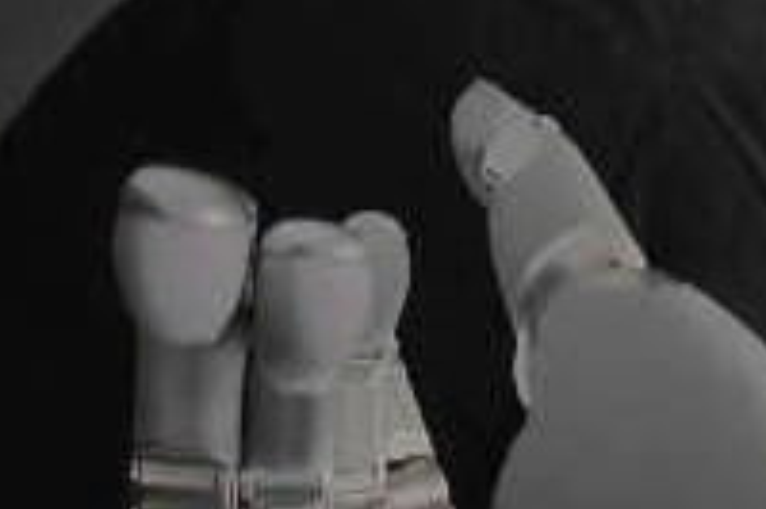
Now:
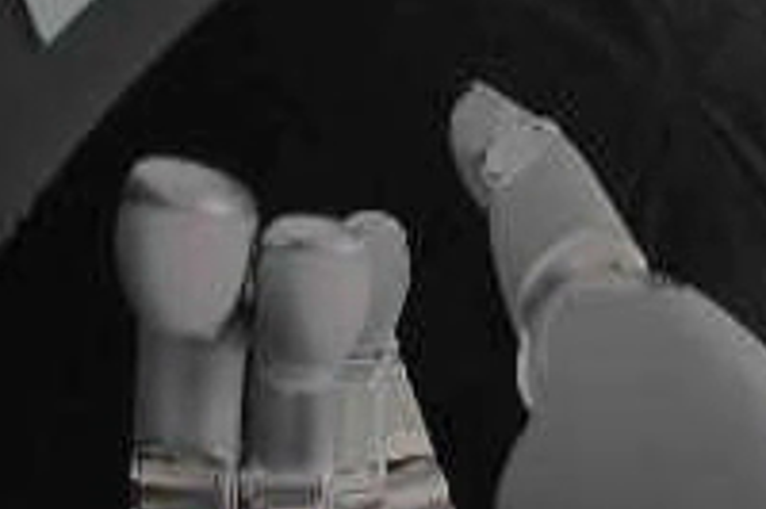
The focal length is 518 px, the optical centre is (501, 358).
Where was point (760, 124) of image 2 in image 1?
[752, 107]
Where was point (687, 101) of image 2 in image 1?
[679, 79]
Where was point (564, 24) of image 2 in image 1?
out of view
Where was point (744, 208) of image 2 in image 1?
[734, 190]
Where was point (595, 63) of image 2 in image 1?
[587, 35]
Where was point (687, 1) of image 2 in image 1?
out of view
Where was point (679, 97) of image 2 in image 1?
[672, 75]
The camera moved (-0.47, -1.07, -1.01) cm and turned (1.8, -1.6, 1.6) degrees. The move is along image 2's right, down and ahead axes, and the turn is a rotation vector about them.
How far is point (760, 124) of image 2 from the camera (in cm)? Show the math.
Match in image 1: (752, 107)
Lens distortion: too large to triangulate
Estimated depth ≈ 102.7 cm
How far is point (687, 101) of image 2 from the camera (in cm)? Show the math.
Match in image 1: (679, 79)
Lens distortion: too large to triangulate
Estimated depth ≈ 93.4 cm
